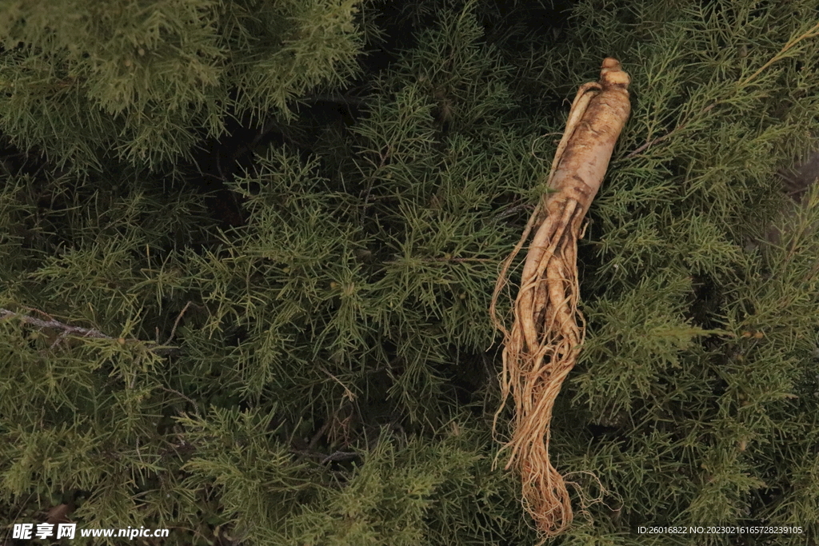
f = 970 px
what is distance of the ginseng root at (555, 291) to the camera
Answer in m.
The ginseng root at (555, 291) sits about 0.61 m away.
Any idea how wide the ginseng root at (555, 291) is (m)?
The ginseng root at (555, 291): about 0.05 m.
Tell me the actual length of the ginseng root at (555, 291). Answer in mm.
I'd guess 295 mm.
